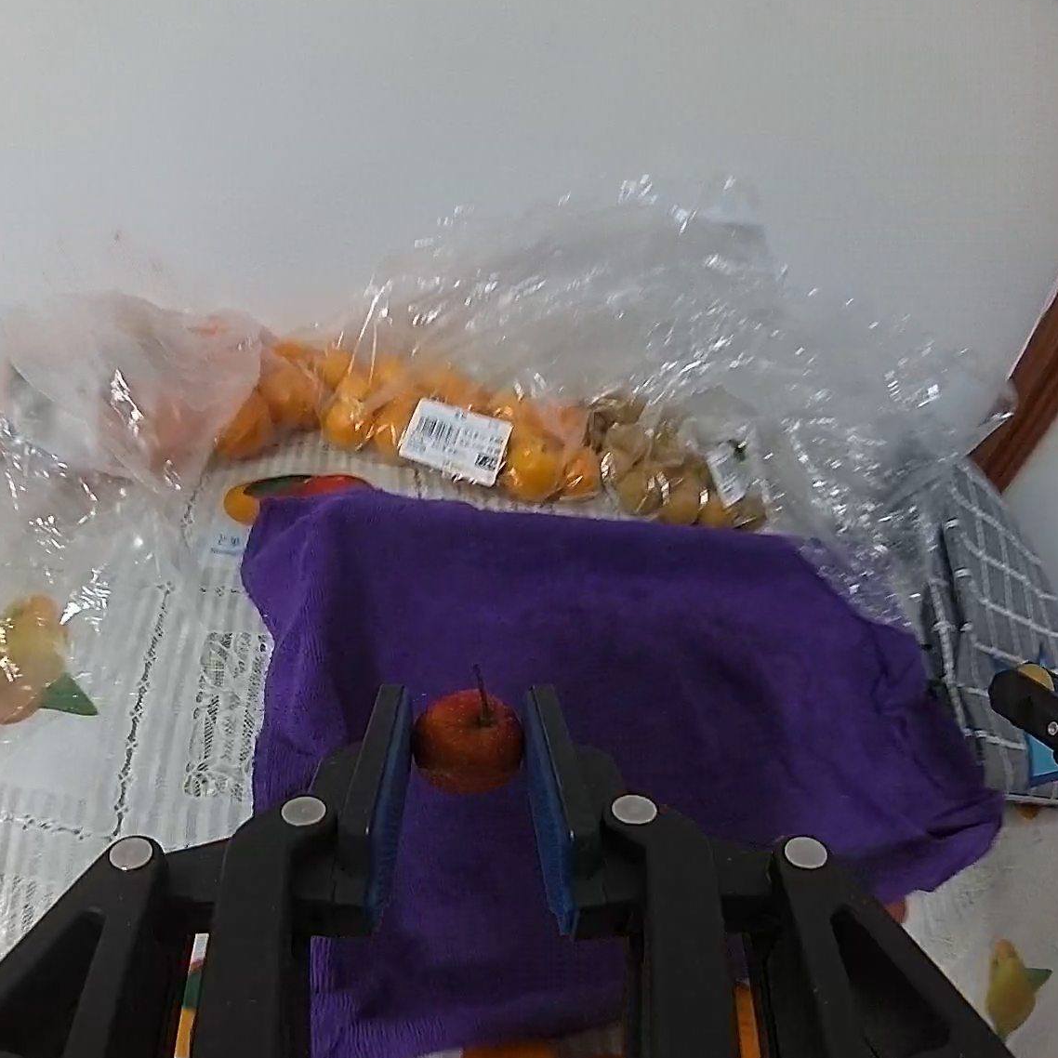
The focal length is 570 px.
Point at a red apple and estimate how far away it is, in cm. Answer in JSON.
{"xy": [466, 740], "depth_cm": 11.0}
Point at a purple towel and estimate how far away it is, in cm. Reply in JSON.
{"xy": [740, 694], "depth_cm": 25.2}
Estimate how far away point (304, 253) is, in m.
0.32
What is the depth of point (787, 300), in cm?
28.6
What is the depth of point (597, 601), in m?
0.28
